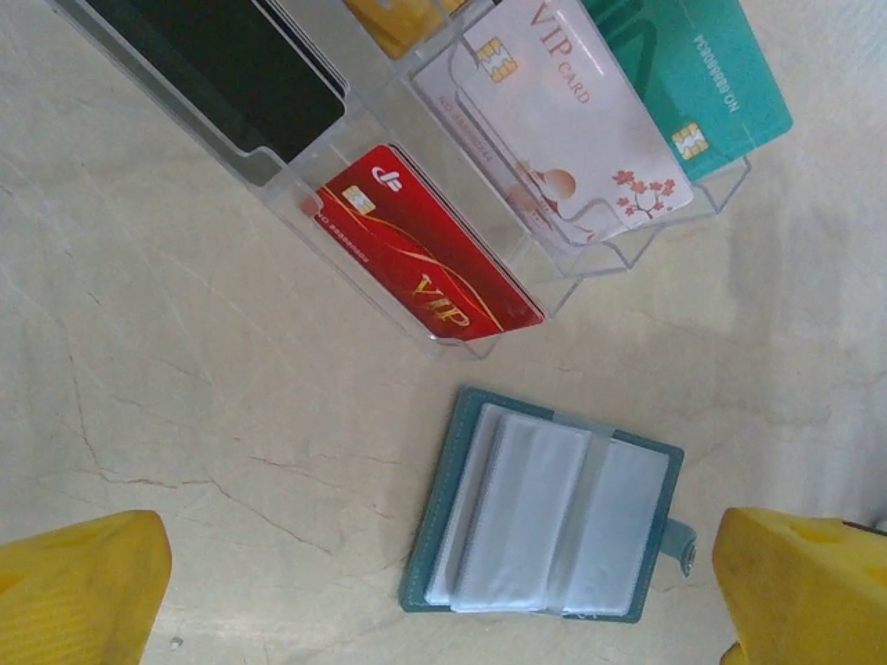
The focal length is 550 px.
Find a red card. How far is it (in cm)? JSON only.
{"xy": [423, 263], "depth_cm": 20.2}
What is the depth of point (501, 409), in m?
0.254
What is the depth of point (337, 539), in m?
0.227
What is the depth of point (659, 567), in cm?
33.5
